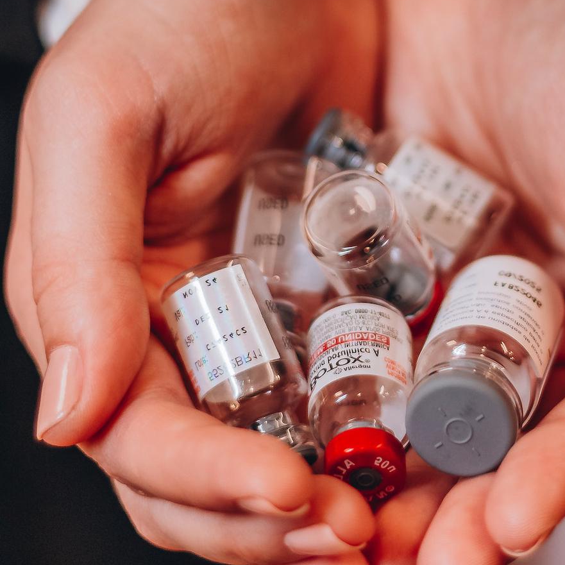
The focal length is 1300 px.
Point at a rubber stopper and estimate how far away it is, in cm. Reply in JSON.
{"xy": [461, 422], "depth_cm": 25.1}
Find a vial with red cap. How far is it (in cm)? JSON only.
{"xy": [360, 392], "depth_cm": 26.6}
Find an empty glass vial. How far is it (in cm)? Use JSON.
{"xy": [483, 363], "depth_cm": 25.7}
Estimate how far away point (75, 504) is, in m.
0.377
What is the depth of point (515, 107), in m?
0.319
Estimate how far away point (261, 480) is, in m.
0.228
